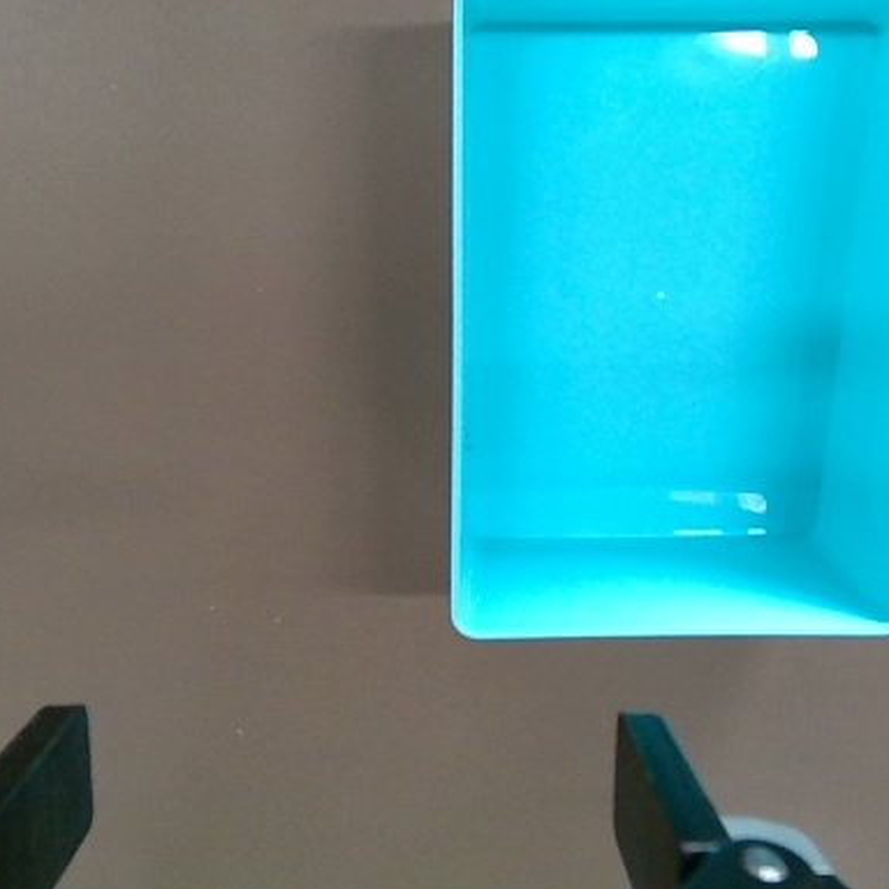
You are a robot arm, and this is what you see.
Depth estimate for the teal bin near <725, 160>, please. (Unit: cm) A rough figure will do.

I'd say 50 centimeters.

Determine the lateral and vertical displacement of the end effector required to align it with the teal bin near <725, 160> in the tool frame. (Unit: cm) A rough figure will do.

It needs 18 centimeters right and 16 centimeters up.

